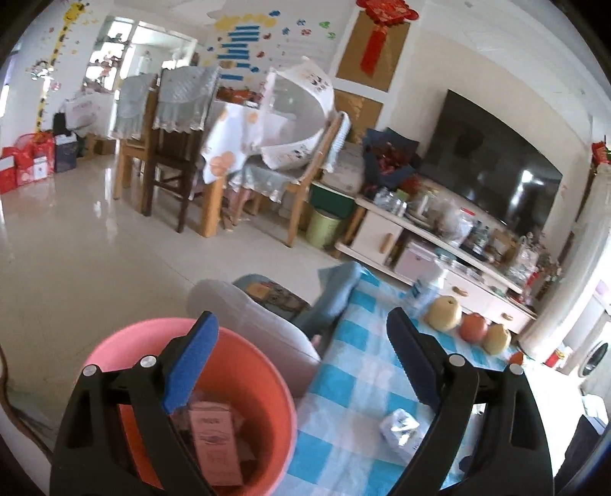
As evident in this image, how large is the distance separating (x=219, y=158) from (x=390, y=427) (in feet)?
3.977

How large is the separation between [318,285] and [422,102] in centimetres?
144.8

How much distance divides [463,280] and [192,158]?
178.1cm

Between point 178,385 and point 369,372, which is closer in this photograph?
point 178,385

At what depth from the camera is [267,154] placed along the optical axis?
1119 mm

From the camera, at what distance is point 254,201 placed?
1.760m

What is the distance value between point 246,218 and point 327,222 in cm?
59.8

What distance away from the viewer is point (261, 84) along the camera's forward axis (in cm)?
162.1

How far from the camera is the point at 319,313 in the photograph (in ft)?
1.354

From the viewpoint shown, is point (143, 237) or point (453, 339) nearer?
point (453, 339)

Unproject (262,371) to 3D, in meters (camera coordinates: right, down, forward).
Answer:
(-0.040, 0.124, 0.211)

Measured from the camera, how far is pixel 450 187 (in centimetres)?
136.1

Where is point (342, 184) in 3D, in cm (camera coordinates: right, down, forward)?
(27.1, -43.1, 150.7)

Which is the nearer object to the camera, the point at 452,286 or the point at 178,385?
the point at 178,385

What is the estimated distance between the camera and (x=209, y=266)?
1.095 meters

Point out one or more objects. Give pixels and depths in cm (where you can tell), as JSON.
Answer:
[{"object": "pink bucket", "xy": [267, 381], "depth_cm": 20.8}, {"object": "pink carton", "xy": [216, 443]}]

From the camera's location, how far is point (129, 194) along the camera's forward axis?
143.0 cm

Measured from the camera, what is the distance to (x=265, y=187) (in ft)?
4.430
